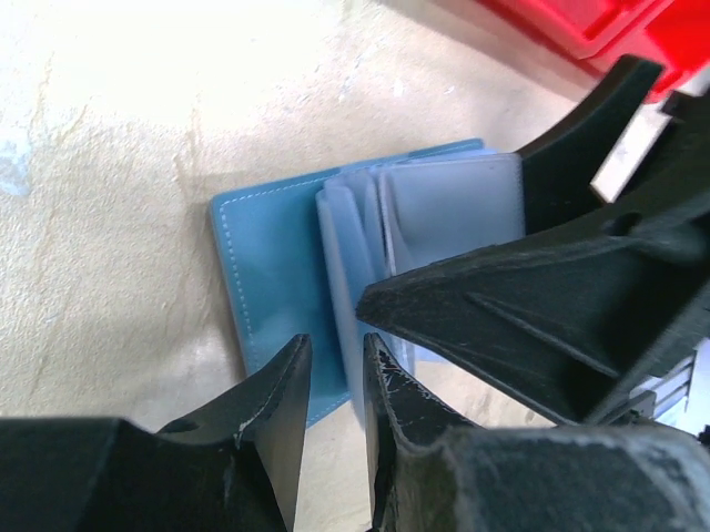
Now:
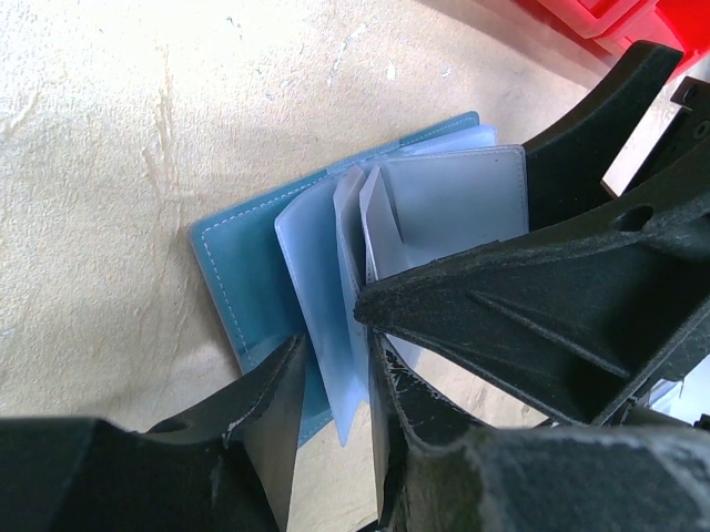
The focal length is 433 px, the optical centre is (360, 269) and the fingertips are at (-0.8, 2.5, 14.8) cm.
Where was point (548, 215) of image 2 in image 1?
[542, 221]
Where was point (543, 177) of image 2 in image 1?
[536, 183]
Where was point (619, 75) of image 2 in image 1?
[607, 87]
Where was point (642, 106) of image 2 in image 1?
[628, 115]
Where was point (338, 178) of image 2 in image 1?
[349, 179]
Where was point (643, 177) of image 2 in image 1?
[633, 186]
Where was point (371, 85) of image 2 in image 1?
[379, 101]
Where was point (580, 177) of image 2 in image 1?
[571, 183]
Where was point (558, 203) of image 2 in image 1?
[550, 207]
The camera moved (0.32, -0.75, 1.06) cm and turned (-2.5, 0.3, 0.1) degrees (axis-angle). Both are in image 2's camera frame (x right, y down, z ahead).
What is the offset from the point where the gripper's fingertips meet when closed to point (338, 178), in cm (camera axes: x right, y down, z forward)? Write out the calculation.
In image 1: (349, 179)
Lens distortion: small, but the point shifts too little to triangulate reliably
Depth ≈ 16.6 cm
Right of the camera = (x - centre x) · depth / focal length = (338 - 360) · 16.6 / 433 = -0.8 cm
Down from the camera = (y - centre y) · depth / focal length = (178 - 269) · 16.6 / 433 = -3.5 cm
Offset = (right, down, depth) - fingertips = (-0.8, -3.5, 16.6) - (-0.8, 2.5, 14.8) = (0.0, -6.0, 1.8) cm
Between the fingers? no
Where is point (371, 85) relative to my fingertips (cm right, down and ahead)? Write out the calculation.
In image 1: (379, 101)
Lens distortion: small
Without the rotation = (379, 101) rotated by (2.5, -0.3, -0.1) degrees = (377, 79)
Parallax in x = 377 - 371 = 6 px, too small to triangulate
Depth ≈ 17.8 cm
Right of the camera = (x - centre x) · depth / focal length = (371 - 360) · 17.8 / 433 = 0.5 cm
Down from the camera = (y - centre y) · depth / focal length = (85 - 269) · 17.8 / 433 = -7.6 cm
Offset = (right, down, depth) - fingertips = (0.5, -7.6, 17.8) - (-0.8, 2.5, 14.8) = (1.3, -10.1, 3.0) cm
Between the fingers? no
